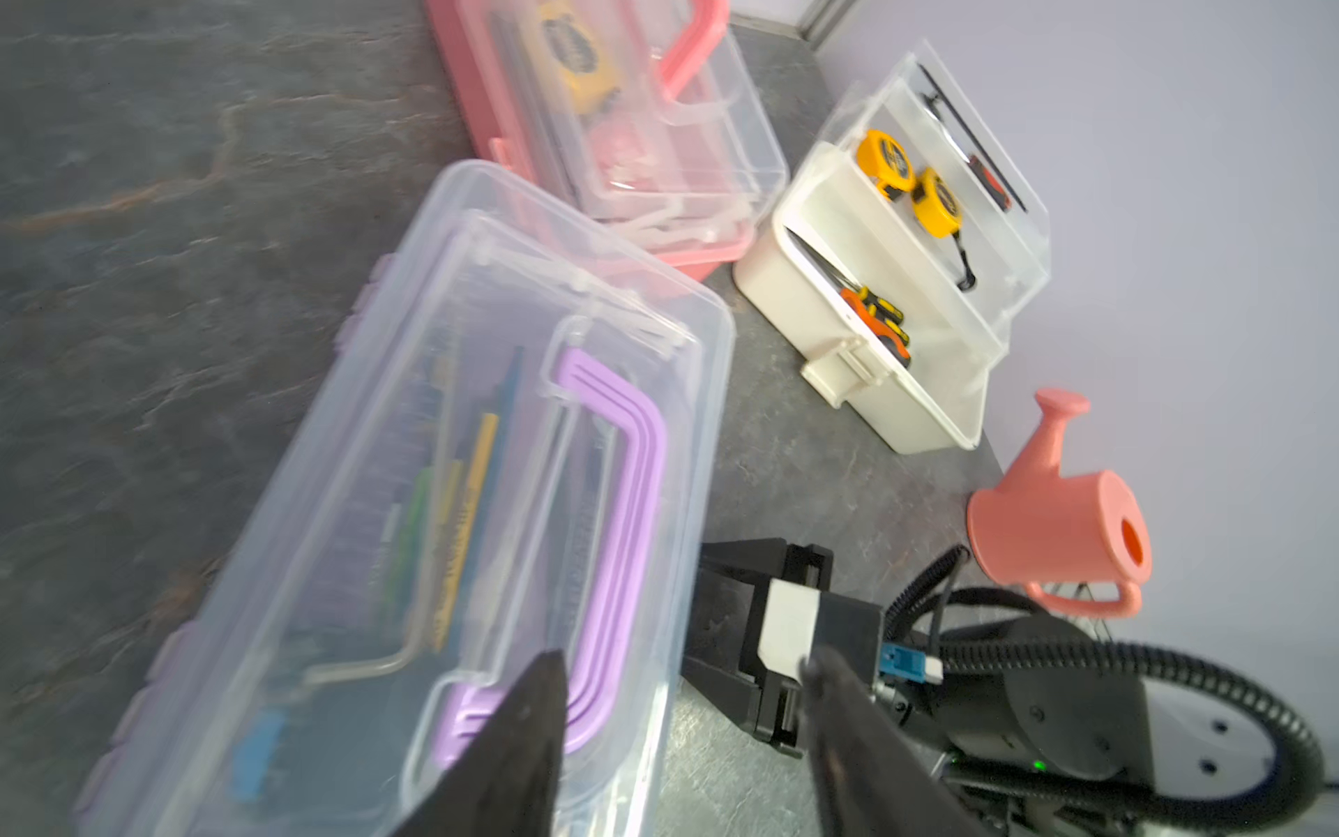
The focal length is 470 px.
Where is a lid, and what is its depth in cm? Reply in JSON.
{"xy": [625, 102], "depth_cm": 24.6}
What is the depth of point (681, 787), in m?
0.28
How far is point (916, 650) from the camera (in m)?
0.21
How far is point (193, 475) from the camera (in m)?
0.21
